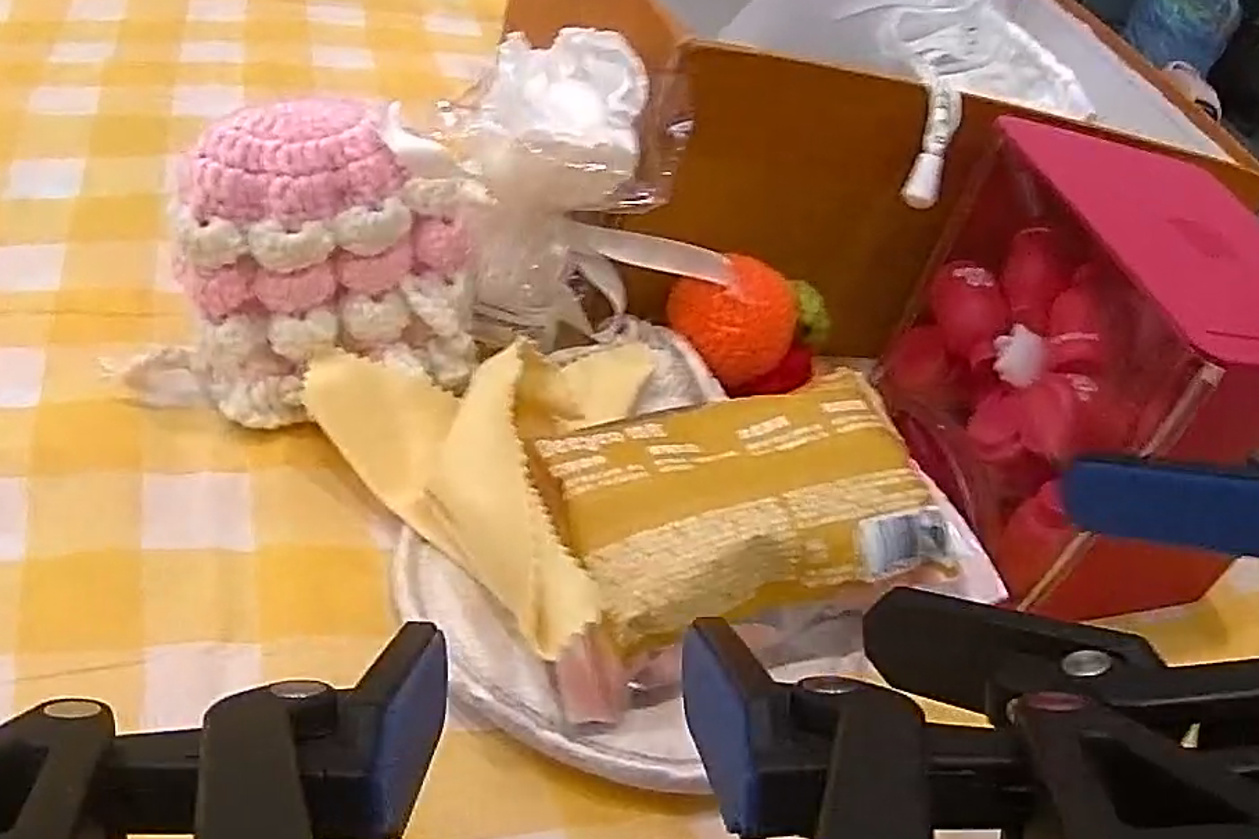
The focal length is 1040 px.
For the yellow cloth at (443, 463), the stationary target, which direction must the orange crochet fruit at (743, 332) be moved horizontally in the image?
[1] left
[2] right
1
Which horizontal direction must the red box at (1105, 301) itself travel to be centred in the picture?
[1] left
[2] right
1
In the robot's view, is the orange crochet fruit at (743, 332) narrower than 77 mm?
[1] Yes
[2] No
1
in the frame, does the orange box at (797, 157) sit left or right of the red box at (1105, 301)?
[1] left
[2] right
1
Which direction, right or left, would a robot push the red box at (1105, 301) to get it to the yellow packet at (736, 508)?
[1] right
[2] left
2
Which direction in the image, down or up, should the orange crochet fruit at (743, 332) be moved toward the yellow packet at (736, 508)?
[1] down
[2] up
1
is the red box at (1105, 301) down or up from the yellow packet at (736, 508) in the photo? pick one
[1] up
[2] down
1
